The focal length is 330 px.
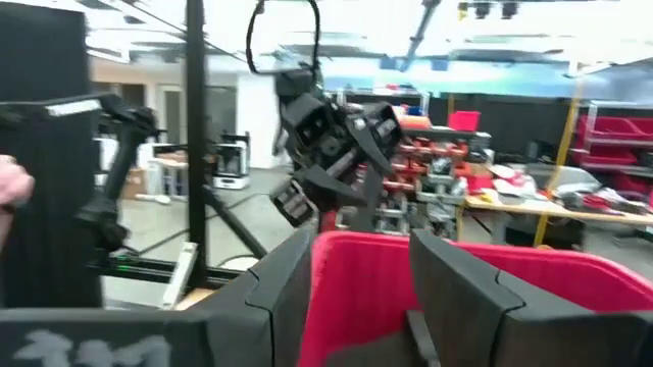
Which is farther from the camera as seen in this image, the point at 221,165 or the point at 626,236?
the point at 221,165

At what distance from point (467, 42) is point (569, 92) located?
159.4cm

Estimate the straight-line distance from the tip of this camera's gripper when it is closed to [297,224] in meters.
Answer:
0.296

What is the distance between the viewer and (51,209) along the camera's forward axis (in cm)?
175.1

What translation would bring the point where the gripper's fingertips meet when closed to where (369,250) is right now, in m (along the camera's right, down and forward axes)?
(0.056, 0.085, 0.414)

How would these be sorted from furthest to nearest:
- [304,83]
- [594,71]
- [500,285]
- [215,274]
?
1. [594,71]
2. [215,274]
3. [304,83]
4. [500,285]

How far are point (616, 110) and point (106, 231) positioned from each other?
16.645ft

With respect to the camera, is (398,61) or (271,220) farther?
(398,61)

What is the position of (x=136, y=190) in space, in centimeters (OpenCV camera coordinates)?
(-252.8, 6.7, 432.5)

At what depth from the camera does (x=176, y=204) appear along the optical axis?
4313 millimetres

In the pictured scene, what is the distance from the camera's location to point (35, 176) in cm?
171.4

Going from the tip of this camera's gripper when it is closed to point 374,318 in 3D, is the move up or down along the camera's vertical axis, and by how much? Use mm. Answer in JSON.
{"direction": "down", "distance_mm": 197}

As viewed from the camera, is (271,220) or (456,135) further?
(271,220)

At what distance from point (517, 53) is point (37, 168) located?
16.990 ft

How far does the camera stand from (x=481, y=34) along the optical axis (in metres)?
4.172

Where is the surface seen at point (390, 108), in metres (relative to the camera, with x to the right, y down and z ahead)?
(0.077, -0.095, 0.409)

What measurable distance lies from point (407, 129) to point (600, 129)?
123.04 inches

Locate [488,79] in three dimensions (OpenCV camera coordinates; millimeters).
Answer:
(2267, -1501, 4642)

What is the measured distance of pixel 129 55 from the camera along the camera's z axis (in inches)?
191.38

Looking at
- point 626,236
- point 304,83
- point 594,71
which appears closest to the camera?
point 304,83

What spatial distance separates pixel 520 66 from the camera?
15.031 ft

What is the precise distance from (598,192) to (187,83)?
8.476ft

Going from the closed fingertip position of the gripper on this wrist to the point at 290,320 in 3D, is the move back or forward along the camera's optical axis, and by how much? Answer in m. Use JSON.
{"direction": "back", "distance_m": 0.036}

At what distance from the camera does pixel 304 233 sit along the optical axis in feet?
0.325

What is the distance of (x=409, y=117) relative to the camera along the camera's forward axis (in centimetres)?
219.0

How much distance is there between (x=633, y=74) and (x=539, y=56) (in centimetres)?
125.7

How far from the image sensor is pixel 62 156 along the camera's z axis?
1.716m
